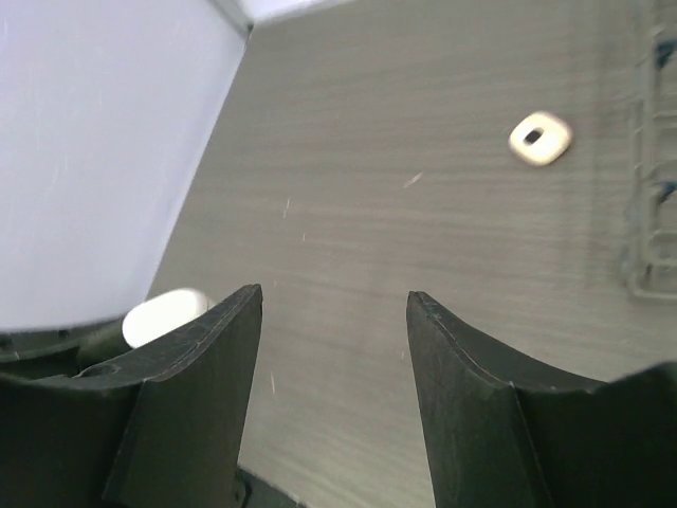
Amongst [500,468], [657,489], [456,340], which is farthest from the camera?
[456,340]

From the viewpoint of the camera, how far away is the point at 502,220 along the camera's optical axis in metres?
0.42

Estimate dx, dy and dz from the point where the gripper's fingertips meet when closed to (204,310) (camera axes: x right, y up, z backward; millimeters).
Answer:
(-78, -16, -97)

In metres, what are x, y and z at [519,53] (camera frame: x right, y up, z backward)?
(0.207, 0.231, -0.473)

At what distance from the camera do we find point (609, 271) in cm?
35.3

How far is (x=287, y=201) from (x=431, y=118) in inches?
8.82

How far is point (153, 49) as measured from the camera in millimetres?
709

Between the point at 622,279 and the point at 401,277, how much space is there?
0.20 meters

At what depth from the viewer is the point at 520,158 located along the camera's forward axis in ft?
1.41

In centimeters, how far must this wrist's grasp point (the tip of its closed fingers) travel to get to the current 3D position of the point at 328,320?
34.0

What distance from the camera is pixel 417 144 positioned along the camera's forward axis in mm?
505

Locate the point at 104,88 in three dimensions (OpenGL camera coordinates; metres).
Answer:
(-0.377, 0.264, -0.655)

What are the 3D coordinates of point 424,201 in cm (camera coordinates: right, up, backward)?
(9.6, 5.9, -47.2)

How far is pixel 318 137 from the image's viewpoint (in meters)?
0.60

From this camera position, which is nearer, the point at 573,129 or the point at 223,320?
the point at 223,320

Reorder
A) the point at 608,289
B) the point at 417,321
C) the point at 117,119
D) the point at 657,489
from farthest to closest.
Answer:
the point at 117,119 > the point at 608,289 > the point at 417,321 > the point at 657,489

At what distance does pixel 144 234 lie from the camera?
741 mm

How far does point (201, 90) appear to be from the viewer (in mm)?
794

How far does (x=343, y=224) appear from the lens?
1.712 ft

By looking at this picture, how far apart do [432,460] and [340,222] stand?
16.80 inches

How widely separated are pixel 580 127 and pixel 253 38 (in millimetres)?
632

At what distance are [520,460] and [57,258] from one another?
2.423 ft

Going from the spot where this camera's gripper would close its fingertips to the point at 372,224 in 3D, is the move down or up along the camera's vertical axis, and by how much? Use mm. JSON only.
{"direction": "up", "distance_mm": 52}

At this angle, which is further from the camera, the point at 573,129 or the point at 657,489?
the point at 573,129

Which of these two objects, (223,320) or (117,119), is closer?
(223,320)

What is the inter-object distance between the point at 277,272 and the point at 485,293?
0.883 ft

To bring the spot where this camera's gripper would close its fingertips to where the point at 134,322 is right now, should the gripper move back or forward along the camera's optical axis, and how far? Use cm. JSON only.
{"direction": "forward", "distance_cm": 10.1}
